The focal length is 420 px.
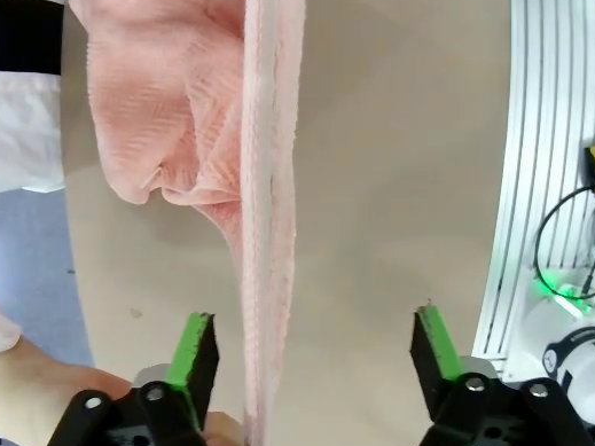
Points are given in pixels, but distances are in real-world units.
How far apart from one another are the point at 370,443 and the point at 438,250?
0.349 m

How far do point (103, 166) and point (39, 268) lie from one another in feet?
4.845

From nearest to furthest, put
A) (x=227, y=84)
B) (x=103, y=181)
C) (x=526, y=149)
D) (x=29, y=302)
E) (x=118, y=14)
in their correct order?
(x=227, y=84) < (x=118, y=14) < (x=103, y=181) < (x=526, y=149) < (x=29, y=302)

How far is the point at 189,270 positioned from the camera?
553 mm

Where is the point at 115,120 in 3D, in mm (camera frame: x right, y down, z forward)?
(-215, -118, 449)

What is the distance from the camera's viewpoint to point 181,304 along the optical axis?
0.570 meters

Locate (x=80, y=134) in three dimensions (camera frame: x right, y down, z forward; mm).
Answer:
(-301, -120, 516)

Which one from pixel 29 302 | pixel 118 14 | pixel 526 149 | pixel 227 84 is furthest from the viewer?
pixel 29 302

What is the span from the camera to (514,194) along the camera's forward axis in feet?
2.028

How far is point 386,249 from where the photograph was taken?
0.520 m

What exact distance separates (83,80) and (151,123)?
15.9 centimetres

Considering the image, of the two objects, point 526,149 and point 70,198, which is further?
point 526,149

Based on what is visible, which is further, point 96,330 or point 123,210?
point 96,330

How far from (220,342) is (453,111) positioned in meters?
0.443

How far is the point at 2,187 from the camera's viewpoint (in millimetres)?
458

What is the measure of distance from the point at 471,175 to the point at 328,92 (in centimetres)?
20.5

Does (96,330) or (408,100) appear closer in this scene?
(408,100)

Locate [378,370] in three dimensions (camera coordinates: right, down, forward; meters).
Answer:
(0.116, 0.216, 0.572)

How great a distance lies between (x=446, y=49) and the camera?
1.459 feet

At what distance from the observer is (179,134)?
17.74 inches

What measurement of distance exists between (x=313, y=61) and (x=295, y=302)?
309 mm

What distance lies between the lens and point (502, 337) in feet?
2.270

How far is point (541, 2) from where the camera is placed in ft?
1.720
